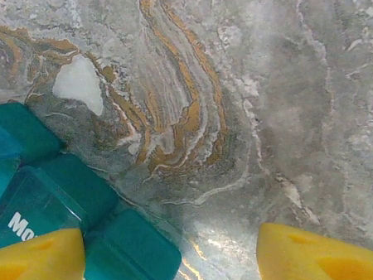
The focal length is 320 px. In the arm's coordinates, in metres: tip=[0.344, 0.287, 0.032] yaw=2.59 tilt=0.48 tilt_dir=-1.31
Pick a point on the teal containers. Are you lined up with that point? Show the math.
Teal containers: pixel (50, 202)
Where the gripper would land: (186, 220)
Gap right in the picture ≈ -0.035 m
Gap up in the picture ≈ 0.011 m
Picture right, in the arm's axes = (cos(yaw), sin(yaw)) = (cos(2.59), sin(2.59)) = (-0.852, 0.524)
Picture up, in the arm's axes = (-sin(yaw), cos(yaw)) = (-0.524, -0.852)
Move = gap right × picture right + gap up × picture up = -0.035 × (-0.852, 0.524) + 0.011 × (-0.524, -0.852) = (0.024, -0.028) m
New position = tip + move = (0.344, 0.287) + (0.024, -0.028) = (0.368, 0.259) m
Length of the move = √(0.024² + (-0.028)²) = 0.037 m
Lined up (within 0.02 m)? 0.037 ≥ 0.02, so no
